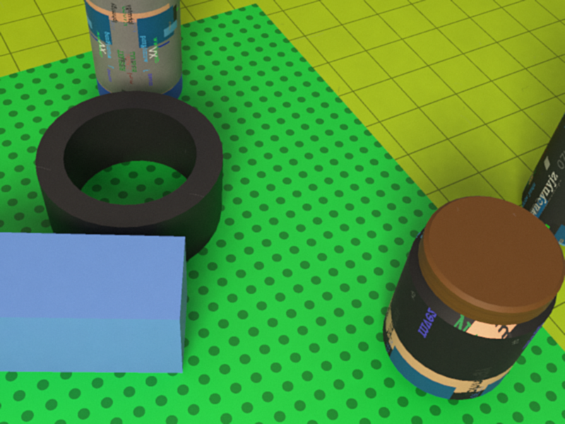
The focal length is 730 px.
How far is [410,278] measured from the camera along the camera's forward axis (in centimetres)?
35.3

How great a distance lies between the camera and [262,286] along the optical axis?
429 millimetres

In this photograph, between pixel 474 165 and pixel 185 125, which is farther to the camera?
pixel 474 165

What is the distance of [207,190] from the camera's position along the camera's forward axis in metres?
0.409

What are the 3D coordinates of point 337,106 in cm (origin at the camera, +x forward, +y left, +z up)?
(53.0, -4.0, 7.7)

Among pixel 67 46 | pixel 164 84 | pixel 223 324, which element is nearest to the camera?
pixel 223 324

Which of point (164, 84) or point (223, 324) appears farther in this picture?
point (164, 84)

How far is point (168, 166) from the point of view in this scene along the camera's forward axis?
481 millimetres

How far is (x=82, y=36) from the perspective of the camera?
555 millimetres

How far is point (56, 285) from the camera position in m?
0.352

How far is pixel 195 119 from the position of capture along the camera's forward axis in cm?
44.3

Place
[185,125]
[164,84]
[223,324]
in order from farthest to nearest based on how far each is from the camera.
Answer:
[164,84], [185,125], [223,324]

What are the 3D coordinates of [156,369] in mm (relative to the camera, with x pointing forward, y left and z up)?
(387, 67, -84)

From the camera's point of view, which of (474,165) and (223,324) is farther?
(474,165)

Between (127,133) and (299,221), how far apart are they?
0.123 meters

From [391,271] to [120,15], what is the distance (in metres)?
0.228

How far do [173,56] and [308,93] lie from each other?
0.106 metres

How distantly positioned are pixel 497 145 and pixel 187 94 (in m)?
0.226

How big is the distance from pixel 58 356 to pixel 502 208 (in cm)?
23.6

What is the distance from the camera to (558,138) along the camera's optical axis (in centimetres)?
42.8

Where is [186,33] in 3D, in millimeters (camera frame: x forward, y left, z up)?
(567, 75, 139)

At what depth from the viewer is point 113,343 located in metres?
0.363
